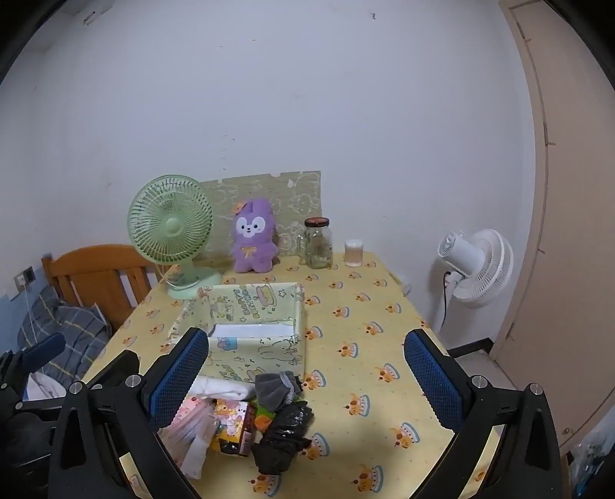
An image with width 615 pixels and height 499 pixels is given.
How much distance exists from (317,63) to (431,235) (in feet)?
2.405

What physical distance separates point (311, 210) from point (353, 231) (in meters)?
0.163

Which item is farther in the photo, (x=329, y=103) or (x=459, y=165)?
(x=459, y=165)

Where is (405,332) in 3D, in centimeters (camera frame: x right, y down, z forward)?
(19.3, 13.5, 41.5)

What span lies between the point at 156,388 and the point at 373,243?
0.809 metres

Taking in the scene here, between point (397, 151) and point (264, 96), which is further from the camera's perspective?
point (397, 151)

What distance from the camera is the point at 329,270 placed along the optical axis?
0.691 m

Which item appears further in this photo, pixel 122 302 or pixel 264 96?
pixel 122 302

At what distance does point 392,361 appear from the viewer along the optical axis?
35.3cm

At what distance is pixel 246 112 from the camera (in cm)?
61.3

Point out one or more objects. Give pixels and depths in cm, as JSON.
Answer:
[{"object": "grey knitted sock", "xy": [278, 388], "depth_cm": 26.5}, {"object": "yellow cake-print tablecloth", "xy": [384, 326], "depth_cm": 43.9}, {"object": "crumpled black plastic bag", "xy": [285, 438], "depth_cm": 21.6}]

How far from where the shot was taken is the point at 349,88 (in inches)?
23.43

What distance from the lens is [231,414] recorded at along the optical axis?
0.238m

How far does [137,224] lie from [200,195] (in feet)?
0.539

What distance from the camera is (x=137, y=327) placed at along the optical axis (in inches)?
17.71

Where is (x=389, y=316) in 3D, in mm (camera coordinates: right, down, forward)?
(176, 113, 468)

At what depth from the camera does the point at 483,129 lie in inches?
25.14

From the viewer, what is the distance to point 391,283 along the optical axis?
593mm
